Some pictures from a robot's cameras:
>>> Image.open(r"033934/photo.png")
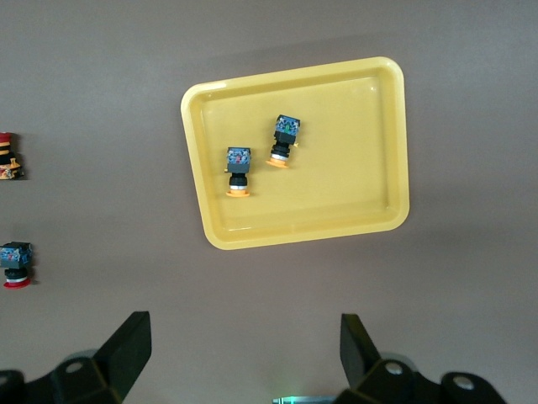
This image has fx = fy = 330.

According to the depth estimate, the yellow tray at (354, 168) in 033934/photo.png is 21.0 inches from the camera.
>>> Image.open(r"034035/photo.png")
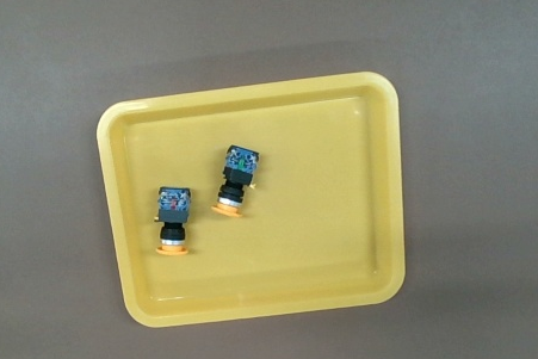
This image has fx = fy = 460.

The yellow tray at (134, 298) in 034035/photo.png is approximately 13.3 inches in width.
